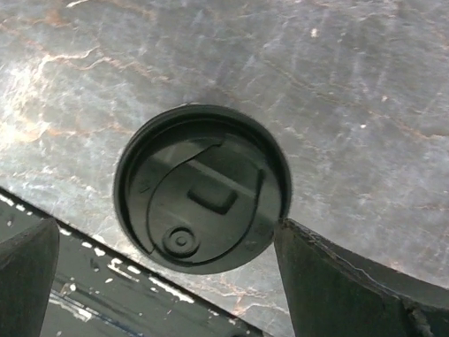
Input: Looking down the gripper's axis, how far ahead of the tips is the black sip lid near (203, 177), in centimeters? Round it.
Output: 3
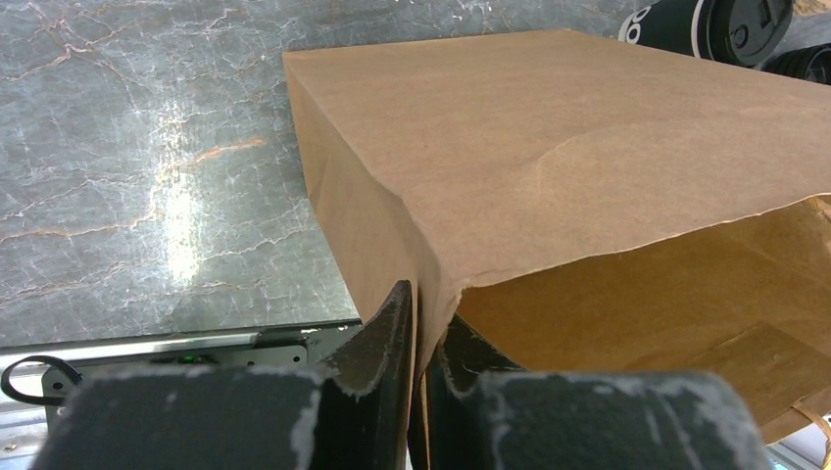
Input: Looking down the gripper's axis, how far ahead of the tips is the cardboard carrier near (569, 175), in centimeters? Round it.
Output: 3
